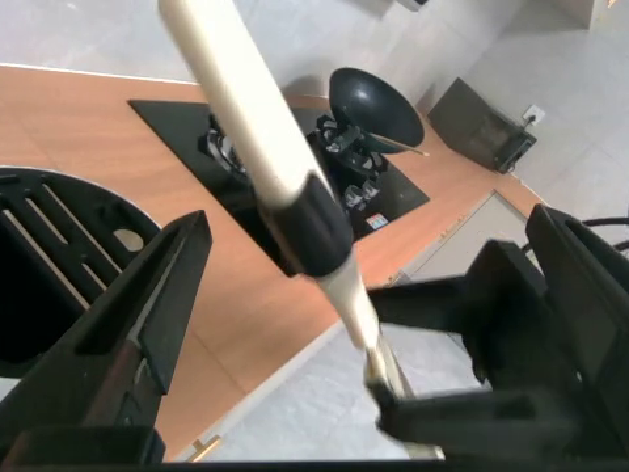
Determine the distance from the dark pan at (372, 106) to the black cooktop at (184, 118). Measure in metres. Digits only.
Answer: 0.453
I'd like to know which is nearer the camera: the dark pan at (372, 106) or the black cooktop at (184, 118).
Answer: black cooktop
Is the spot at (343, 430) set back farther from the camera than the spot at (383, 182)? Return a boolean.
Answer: true
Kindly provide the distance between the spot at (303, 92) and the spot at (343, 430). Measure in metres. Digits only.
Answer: 1.177
